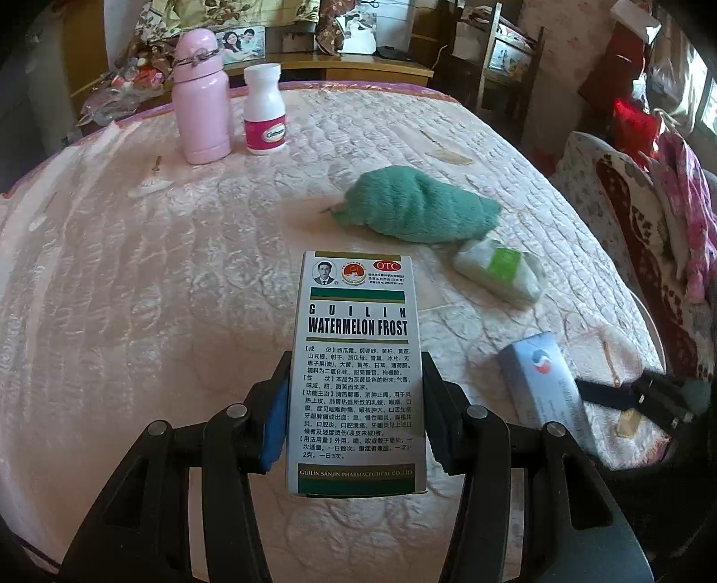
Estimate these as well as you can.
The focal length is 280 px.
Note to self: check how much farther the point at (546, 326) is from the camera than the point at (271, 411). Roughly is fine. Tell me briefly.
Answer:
The difference in camera distance, the point at (546, 326) minus the point at (271, 411), is 11cm.
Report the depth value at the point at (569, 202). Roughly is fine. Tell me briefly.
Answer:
Relative to the camera, the point at (569, 202) sits at a depth of 76cm.
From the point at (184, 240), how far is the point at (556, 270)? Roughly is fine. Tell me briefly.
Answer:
A straight line from the point at (184, 240) to the point at (556, 270) would be 35cm long.
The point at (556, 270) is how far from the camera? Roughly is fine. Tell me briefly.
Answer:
From the lens, the point at (556, 270) is about 23cm away.
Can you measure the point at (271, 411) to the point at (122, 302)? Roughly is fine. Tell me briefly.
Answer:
The direct distance between the point at (271, 411) and the point at (122, 302) works out to 18cm.
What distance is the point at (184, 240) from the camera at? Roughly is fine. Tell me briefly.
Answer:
In this image, the depth of the point at (184, 240) is roughly 20cm.
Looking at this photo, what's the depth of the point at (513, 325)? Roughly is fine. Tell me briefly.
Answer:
The depth of the point at (513, 325) is 19cm.
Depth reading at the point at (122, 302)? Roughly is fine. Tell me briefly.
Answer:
In camera coordinates, the point at (122, 302) has a depth of 16cm.
